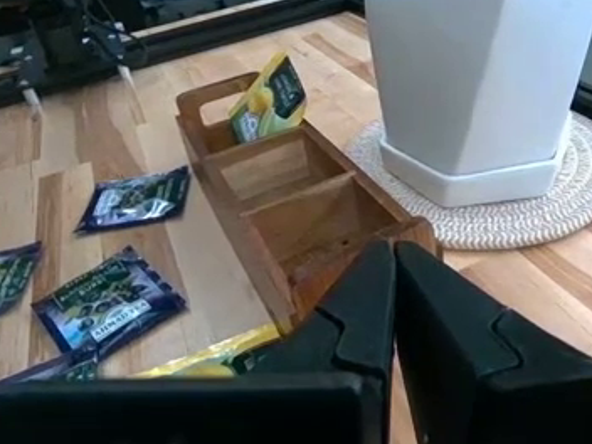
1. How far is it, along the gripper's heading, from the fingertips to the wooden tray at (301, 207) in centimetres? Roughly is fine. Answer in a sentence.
Along the gripper's pointing direction, the wooden tray lies ahead of the fingertips by 18 centimeters.
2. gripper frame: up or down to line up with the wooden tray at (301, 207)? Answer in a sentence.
To aim directly at the wooden tray at (301, 207), the end effector must shift, in its own frame, down.
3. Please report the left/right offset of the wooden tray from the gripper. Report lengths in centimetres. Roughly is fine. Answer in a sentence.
The sideways correction needed to align the end effector with the wooden tray is 4 centimeters to the left.
